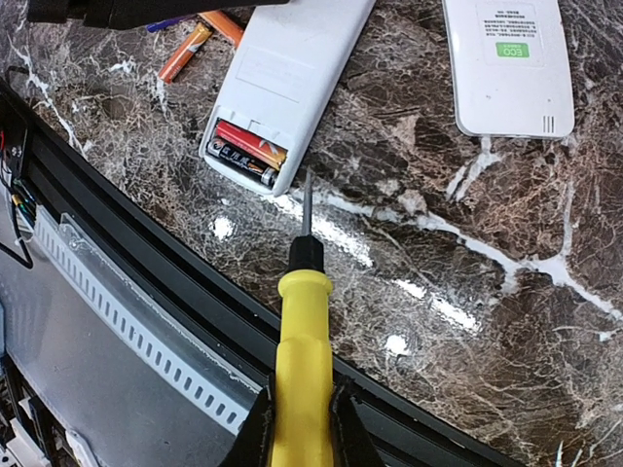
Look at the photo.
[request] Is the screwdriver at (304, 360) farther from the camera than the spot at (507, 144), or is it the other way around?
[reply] The spot at (507, 144).
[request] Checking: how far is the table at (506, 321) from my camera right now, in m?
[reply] 0.148 metres.
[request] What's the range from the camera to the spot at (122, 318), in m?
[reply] 0.249 metres.
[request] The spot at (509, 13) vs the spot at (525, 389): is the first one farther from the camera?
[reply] No.
